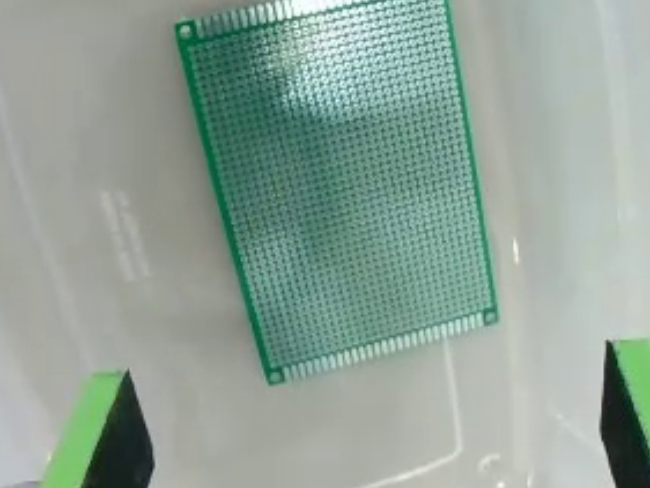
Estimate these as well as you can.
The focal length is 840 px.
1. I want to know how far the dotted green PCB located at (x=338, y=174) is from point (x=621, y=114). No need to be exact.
90 mm
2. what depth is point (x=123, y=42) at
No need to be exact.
230 mm
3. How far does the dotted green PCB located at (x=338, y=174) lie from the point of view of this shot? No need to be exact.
254 mm
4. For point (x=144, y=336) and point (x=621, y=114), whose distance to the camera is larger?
point (x=144, y=336)
